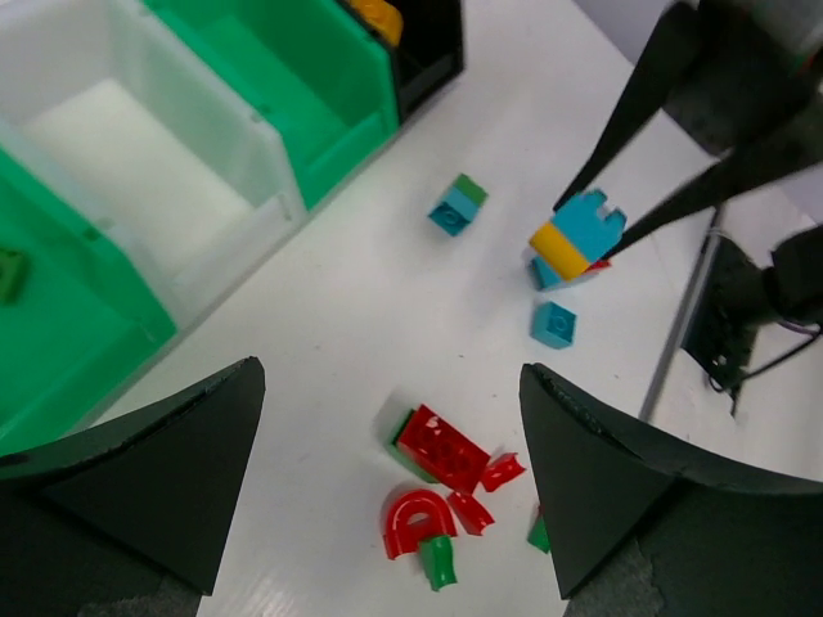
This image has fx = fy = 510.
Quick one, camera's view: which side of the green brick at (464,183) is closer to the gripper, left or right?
Left
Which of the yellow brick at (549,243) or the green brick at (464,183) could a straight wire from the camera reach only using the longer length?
The green brick
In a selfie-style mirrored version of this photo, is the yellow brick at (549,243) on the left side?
Yes
